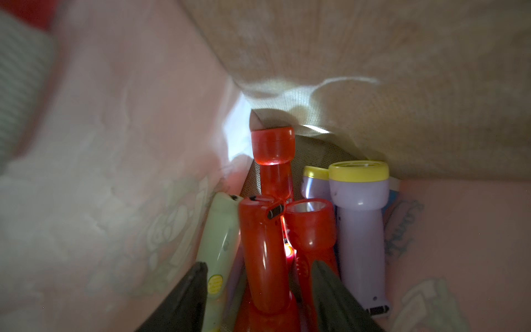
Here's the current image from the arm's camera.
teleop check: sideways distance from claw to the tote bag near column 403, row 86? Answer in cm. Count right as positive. +5.0
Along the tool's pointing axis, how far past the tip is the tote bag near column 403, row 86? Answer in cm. 0.9
